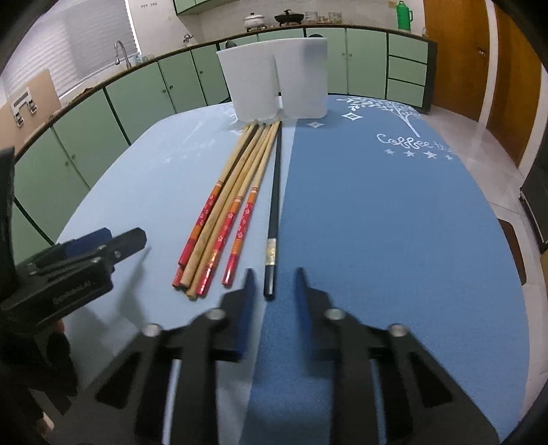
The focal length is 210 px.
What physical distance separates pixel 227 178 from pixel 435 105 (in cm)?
279.0

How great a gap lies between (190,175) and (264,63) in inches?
7.05

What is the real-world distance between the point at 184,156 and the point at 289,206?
0.596ft

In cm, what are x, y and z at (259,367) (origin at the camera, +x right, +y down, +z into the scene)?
(-0.9, 7.9, 9.6)

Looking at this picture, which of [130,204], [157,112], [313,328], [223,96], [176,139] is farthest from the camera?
[223,96]

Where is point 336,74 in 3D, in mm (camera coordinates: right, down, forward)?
(579, -1396, 1534)

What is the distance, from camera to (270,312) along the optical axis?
11.7 centimetres

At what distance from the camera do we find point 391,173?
0.591ft

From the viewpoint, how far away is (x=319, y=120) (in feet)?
0.881

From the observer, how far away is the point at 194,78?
1.491 m

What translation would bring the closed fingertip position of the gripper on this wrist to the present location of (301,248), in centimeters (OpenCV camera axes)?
(1.7, -2.0, 1.3)

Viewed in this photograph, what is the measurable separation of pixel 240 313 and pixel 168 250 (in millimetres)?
109

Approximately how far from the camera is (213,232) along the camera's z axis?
0.513 ft

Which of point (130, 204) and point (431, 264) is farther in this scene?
point (130, 204)

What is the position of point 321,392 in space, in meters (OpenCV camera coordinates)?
(0.025, 0.088, 0.082)

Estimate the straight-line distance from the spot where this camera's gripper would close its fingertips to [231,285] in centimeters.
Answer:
3.0

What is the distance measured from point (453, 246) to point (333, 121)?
22.4 centimetres

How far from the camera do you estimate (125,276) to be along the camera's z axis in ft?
0.480

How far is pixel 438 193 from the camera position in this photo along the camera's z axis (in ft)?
0.509

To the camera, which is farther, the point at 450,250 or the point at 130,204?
the point at 130,204

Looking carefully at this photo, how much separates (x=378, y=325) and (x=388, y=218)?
84mm

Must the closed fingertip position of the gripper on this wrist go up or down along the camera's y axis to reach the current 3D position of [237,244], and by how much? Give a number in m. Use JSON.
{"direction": "up", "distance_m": 0.022}

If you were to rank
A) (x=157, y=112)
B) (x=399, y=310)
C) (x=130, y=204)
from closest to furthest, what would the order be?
(x=399, y=310) < (x=130, y=204) < (x=157, y=112)

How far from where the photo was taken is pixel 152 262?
0.153 meters

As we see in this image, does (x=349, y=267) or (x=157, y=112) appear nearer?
(x=349, y=267)

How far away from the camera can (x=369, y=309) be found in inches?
4.24

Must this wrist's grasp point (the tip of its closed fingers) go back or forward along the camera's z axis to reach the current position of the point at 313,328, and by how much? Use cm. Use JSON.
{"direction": "back", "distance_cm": 5.6}
